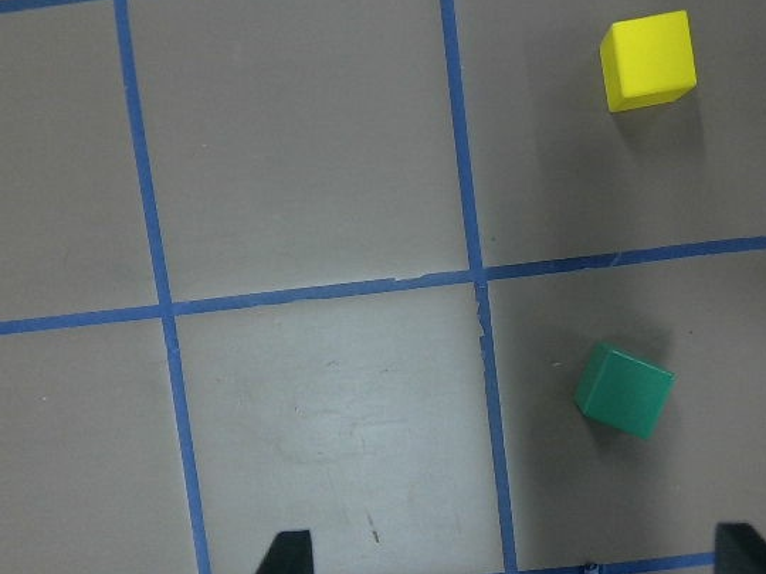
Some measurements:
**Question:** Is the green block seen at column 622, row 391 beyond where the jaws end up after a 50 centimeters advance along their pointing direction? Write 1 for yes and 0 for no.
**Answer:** 0

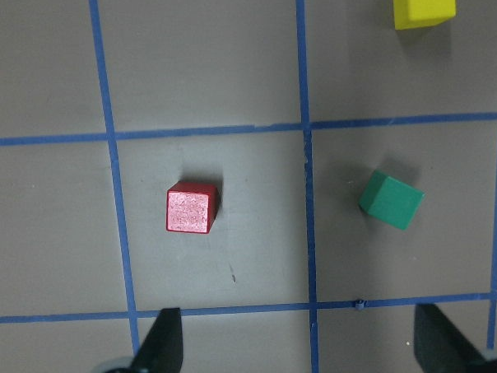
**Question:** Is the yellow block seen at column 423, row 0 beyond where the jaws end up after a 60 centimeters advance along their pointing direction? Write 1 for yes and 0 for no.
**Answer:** 0

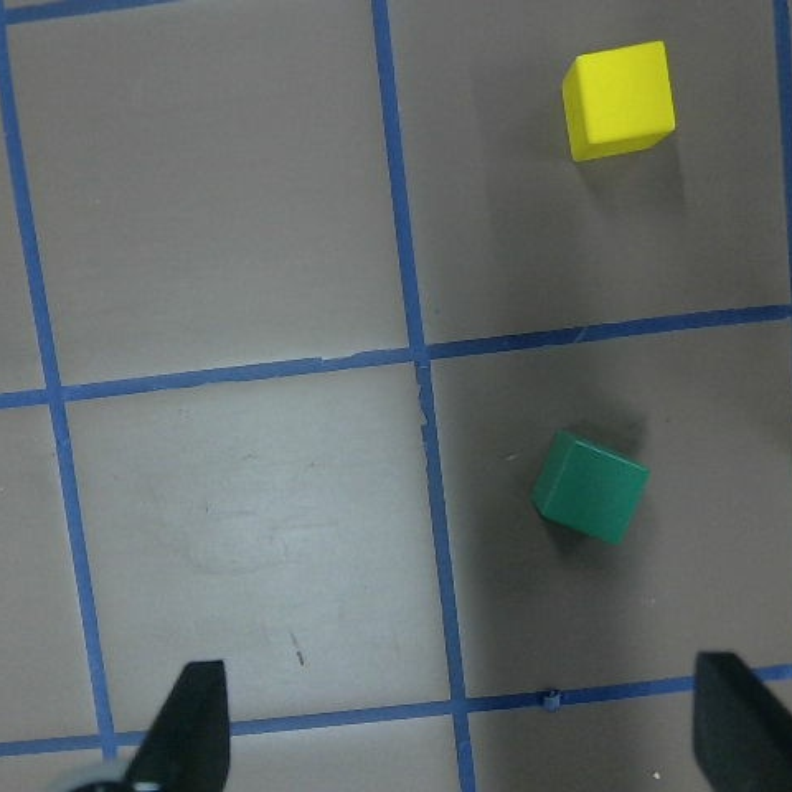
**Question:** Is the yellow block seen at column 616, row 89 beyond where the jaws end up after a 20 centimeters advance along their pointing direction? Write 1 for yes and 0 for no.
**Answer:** 1

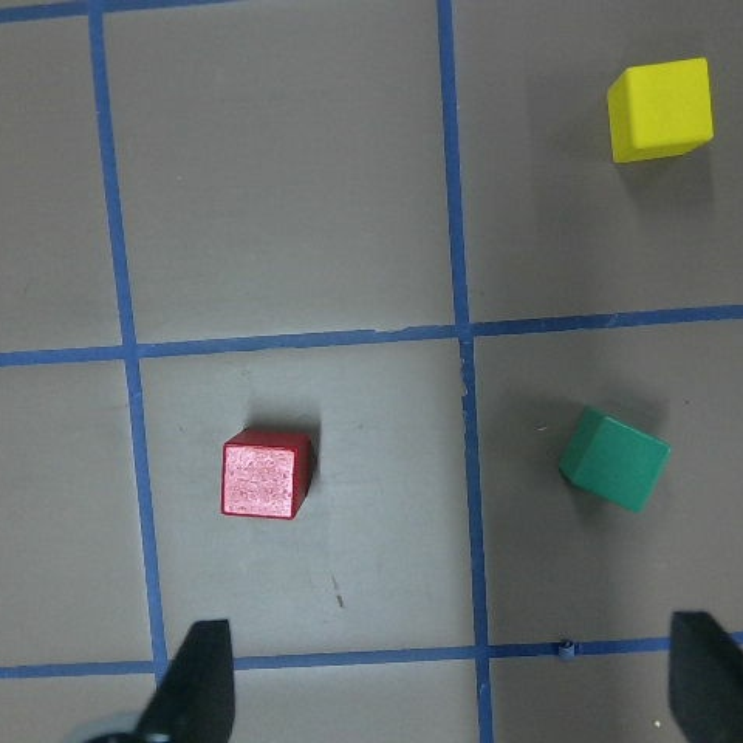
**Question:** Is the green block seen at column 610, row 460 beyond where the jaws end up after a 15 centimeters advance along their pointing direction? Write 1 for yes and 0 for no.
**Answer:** 1

